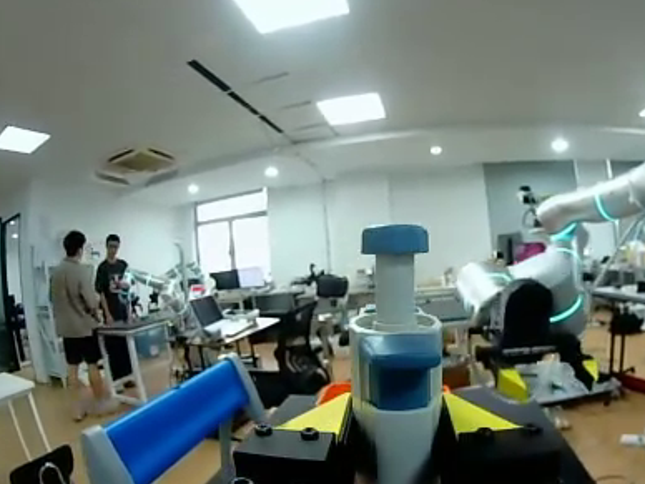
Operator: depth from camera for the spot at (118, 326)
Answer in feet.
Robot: 9.2 feet.
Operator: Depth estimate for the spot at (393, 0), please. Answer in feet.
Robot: 5.8 feet.
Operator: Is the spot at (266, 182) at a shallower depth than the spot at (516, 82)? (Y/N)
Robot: N.
